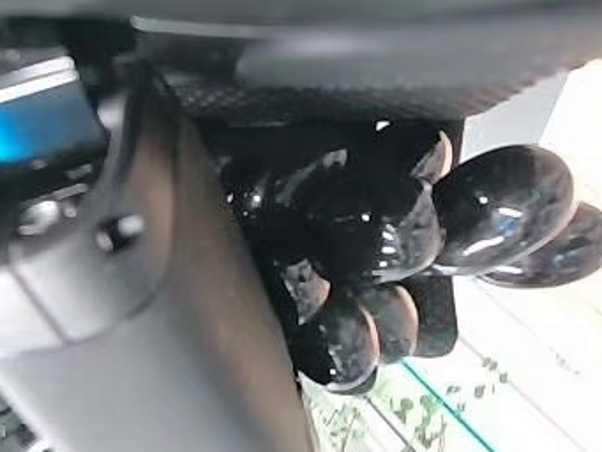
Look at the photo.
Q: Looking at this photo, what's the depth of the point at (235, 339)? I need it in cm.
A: 6.2 centimetres
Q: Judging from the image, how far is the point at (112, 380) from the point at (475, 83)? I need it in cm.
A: 5.5 centimetres
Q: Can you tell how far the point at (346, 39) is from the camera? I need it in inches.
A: 2.2 inches
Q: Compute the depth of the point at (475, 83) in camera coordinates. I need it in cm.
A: 6.9 centimetres
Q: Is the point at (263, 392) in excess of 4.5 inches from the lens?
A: no
